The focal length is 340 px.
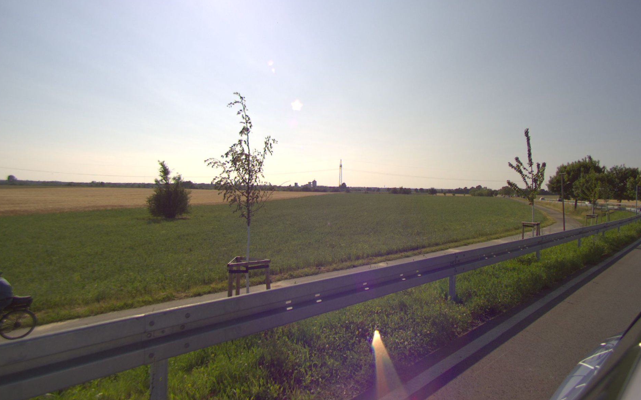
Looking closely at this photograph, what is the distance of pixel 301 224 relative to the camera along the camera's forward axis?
110 ft

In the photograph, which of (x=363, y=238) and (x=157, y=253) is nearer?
(x=157, y=253)

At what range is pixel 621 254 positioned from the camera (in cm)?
982

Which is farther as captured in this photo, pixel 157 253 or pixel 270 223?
pixel 270 223

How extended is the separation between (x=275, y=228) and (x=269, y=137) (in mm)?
25206

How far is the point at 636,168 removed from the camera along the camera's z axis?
79697mm

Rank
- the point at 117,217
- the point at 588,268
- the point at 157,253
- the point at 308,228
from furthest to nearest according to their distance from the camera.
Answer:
the point at 117,217, the point at 308,228, the point at 157,253, the point at 588,268

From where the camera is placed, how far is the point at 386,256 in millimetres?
20150

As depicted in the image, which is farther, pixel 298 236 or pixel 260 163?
pixel 298 236

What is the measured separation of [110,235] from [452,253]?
23608 mm

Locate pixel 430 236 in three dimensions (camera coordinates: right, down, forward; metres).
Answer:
(8.80, 2.81, 27.23)

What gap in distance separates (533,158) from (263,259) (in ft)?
44.8

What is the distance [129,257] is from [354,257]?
11838 millimetres

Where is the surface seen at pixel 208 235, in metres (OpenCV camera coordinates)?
(-8.45, 2.56, 25.59)

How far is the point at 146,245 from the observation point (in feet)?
69.6

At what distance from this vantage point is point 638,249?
10.9 meters

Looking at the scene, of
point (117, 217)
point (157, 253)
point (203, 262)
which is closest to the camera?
point (203, 262)

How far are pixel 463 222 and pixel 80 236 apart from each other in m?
35.7

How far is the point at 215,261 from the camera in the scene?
55.1ft

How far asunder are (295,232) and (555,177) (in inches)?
2422

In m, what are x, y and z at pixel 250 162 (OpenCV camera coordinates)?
(-1.28, -0.65, 6.11)

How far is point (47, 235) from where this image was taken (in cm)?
2328

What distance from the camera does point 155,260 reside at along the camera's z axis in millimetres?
16477
